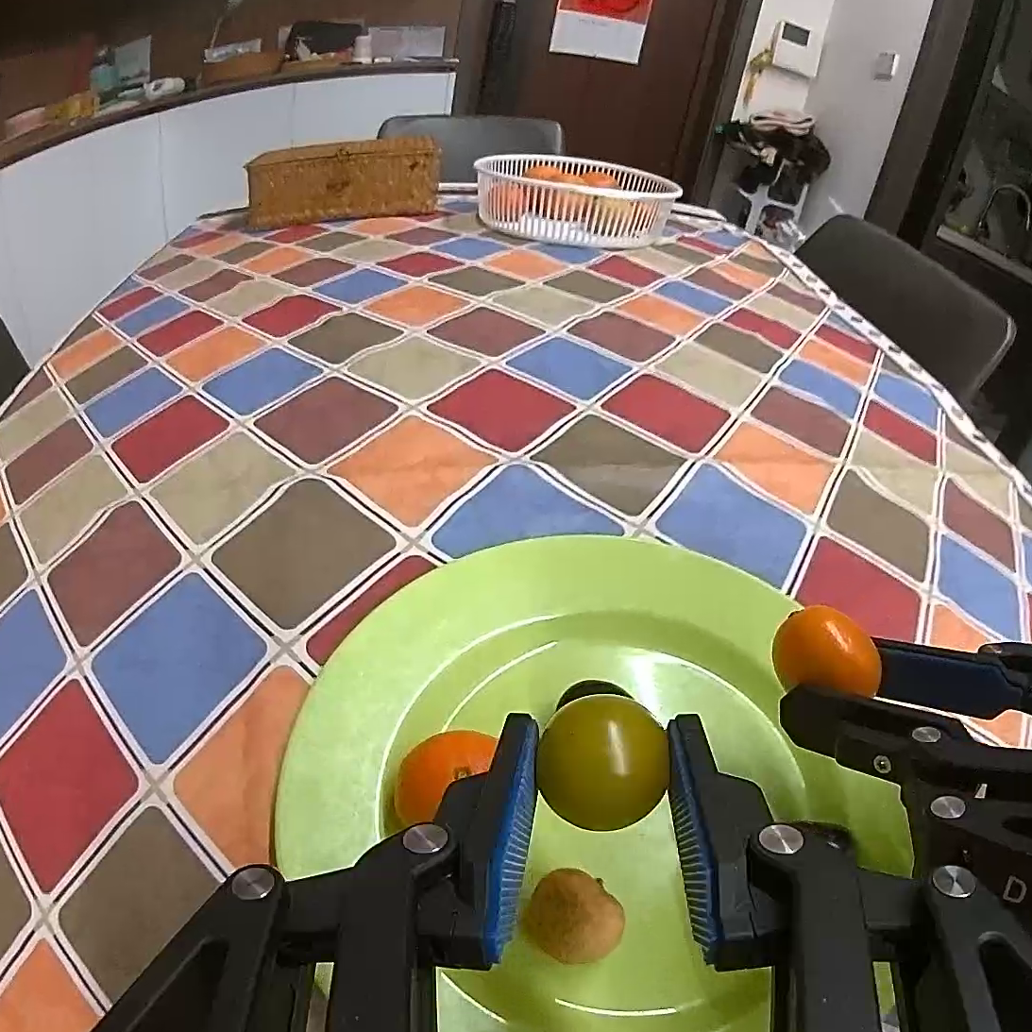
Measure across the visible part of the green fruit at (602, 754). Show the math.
Physical size ~ 2.8 cm
Edges: (602, 695), (602, 830)
Size in pixels = 830 - 695 = 135 px
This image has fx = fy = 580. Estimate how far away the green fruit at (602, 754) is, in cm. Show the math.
Distance = focal length * physical size / size in pixels = 580 * 2.8 / 135 = 12.0 cm
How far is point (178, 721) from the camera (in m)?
0.171
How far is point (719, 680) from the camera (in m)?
0.222
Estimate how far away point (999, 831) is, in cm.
7.5
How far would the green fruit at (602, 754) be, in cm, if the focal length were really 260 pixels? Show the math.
Distance = focal length * physical size / size in pixels = 260 * 2.8 / 135 = 5.4 cm
